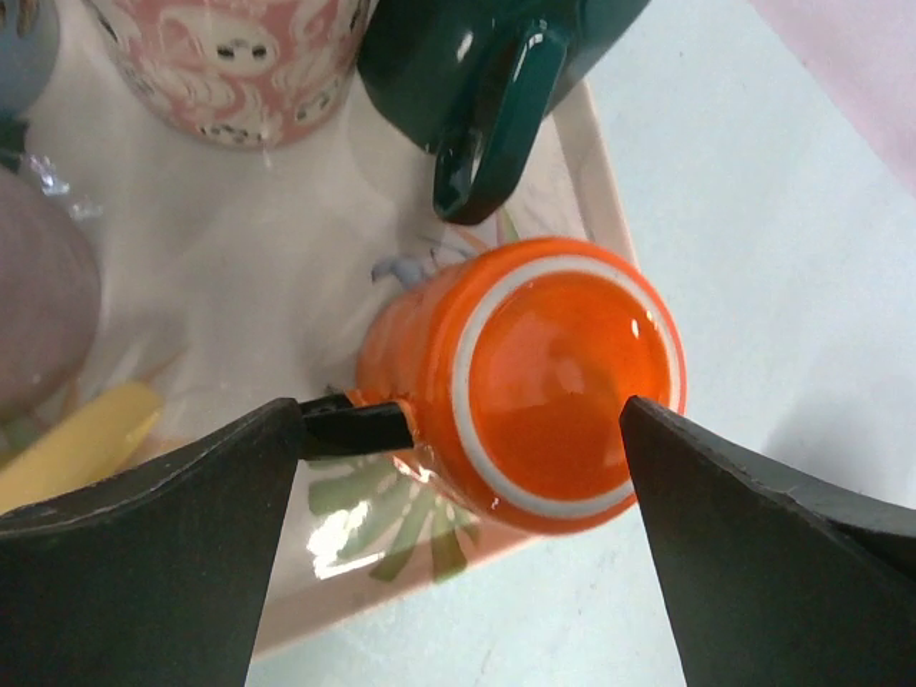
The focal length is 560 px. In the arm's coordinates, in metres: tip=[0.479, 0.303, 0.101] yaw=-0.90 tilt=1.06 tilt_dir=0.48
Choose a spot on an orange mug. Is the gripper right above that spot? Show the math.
Orange mug: at (510, 361)
Spot straight below the gripper: (459, 410)
Error right in the image: about 0.011 m
Error up in the image: about 0.013 m
Image right, in the arm's axes = (cos(yaw), sin(yaw)) = (cos(-0.90), sin(-0.90)) = (0.622, -0.783)
Image up, in the arm's axes = (-sin(yaw), cos(yaw)) = (0.783, 0.622)
Move = error right * image right + error up * image up = 0.011 * (0.622, -0.783) + 0.013 * (0.783, 0.622) = (0.017, -0.001) m
Goal = tip + move = (0.479, 0.303) + (0.017, -0.001) = (0.496, 0.302) m
Distance to move = sqrt(0.017^2 + (-0.001)^2) = 0.017 m
Lined up (within 0.02 m)? 0.017 < 0.02, so yes
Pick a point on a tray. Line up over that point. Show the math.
Tray: at (252, 265)
Spot straight below the gripper: (459, 410)
Error right in the image: about -0.057 m
Error up in the image: about 0.055 m
Image right, in the arm's axes = (cos(yaw), sin(yaw)) = (cos(-0.90), sin(-0.90)) = (0.622, -0.783)
Image up, in the arm's axes = (-sin(yaw), cos(yaw)) = (0.783, 0.622)
Move = error right * image right + error up * image up = -0.057 * (0.622, -0.783) + 0.055 * (0.783, 0.622) = (0.008, 0.079) m
Goal = tip + move = (0.479, 0.303) + (0.008, 0.079) = (0.487, 0.382) m
Distance to move = sqrt(0.008^2 + 0.079^2) = 0.079 m
Lined up before the move (within 0.02 m)? 0.079 >= 0.02, so no
